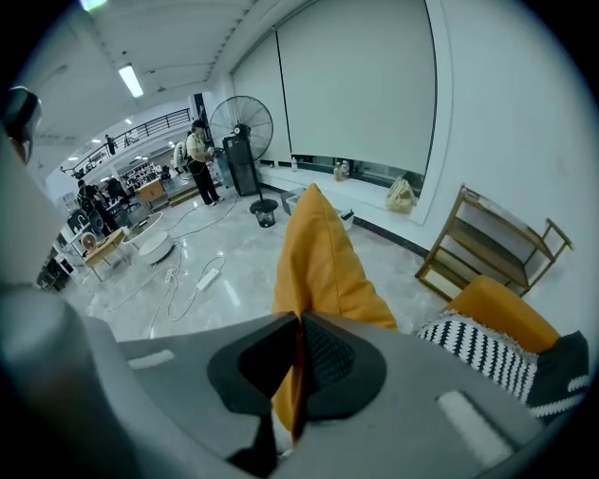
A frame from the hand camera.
Please report the distance between the lens and the spot at pixel <205, 219>.
A) 1.97 meters
B) 0.90 meters
A
Please report how much more distance separates the camera from the spot at pixel <319, 172> than from the spot at pixel <171, 274>.
A) 0.94 meters
B) 0.60 meters
B
Check whether the distance from the camera to the spot at pixel <287, 196> is below 1 meter.
A) Yes
B) No
B
What depth does the camera see the spot at pixel <374, 180> at?
A) 4.12 meters
B) 7.29 meters
C) 1.32 meters
D) 2.33 meters
C
